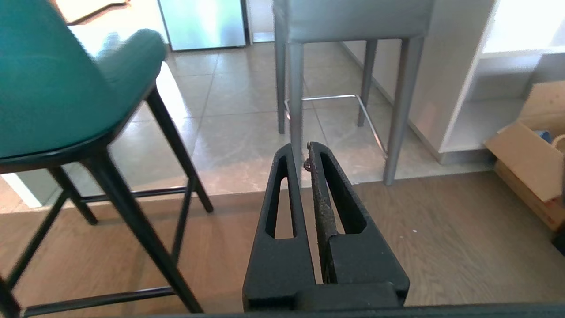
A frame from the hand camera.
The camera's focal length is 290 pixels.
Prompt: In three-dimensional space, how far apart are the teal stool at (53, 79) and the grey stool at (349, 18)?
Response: approximately 643 millimeters

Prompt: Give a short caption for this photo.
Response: Gripper facing stools indoors

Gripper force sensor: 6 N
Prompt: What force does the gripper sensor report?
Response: 6 N

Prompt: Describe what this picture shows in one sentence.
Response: A black gripper points into a room with a teal seat on black legs, a grey stool and an open cardboard box near white shelving.

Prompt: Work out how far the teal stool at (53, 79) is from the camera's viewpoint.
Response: approximately 328 millimeters

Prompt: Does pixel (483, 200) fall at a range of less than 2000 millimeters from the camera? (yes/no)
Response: yes

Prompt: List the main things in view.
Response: Gripper, teal seat, grey stool, cardboard box, shelving

